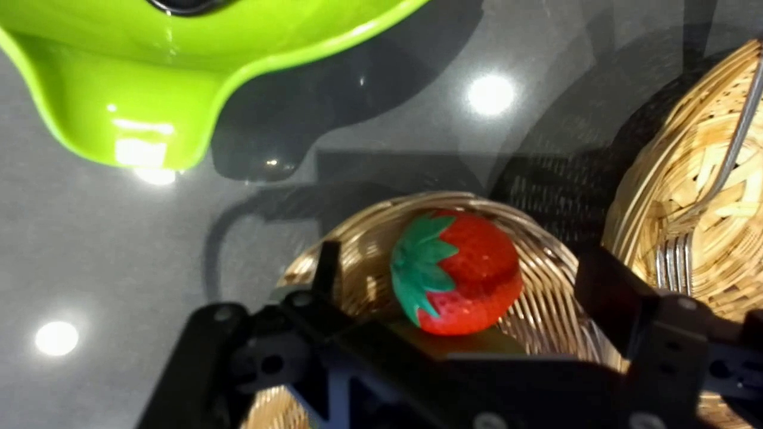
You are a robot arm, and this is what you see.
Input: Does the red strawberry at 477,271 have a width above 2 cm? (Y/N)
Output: Y
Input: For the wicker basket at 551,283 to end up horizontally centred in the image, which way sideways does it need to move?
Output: Left
